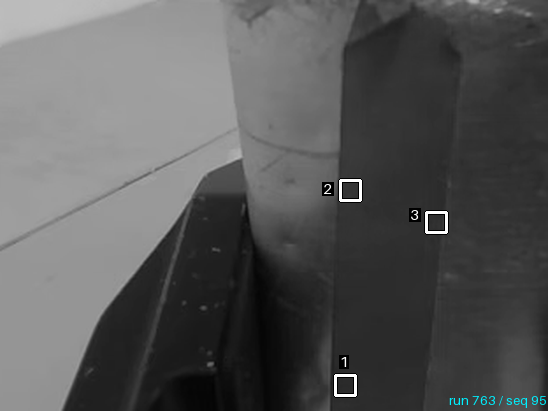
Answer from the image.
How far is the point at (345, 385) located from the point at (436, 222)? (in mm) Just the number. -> 20
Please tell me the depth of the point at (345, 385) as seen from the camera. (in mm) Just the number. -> 70
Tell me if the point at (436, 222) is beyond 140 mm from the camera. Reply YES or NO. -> NO
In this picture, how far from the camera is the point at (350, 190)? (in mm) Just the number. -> 60
